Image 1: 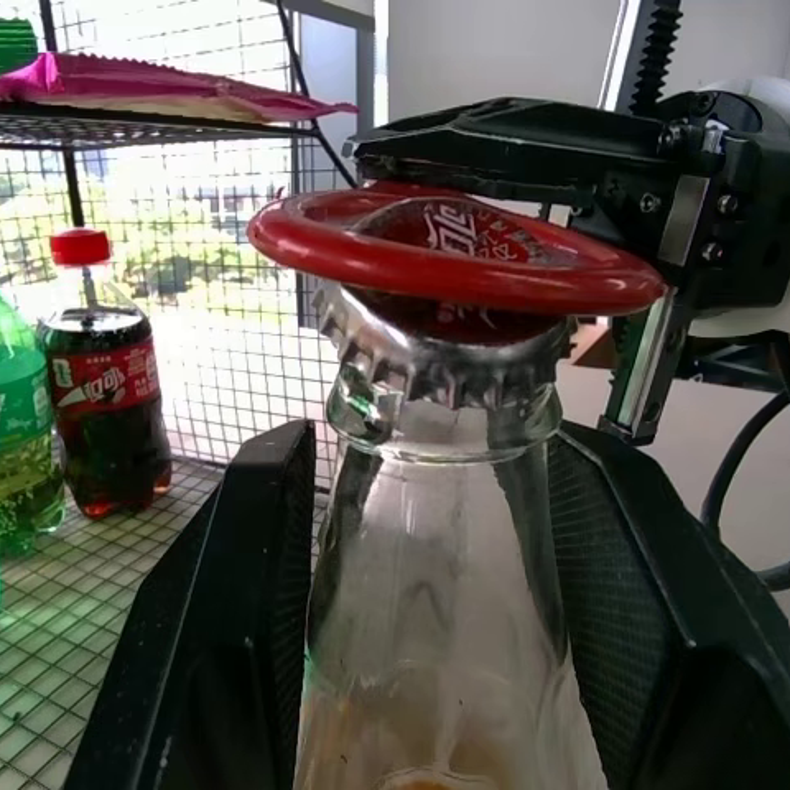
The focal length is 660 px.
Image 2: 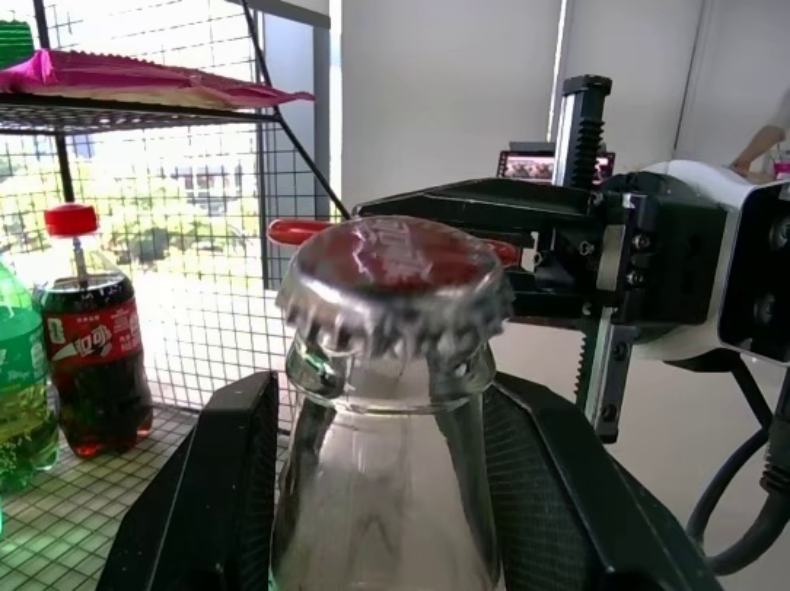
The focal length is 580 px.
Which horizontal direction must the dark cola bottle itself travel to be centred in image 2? Right.
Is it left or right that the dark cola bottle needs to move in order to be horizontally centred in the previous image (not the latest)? Right.
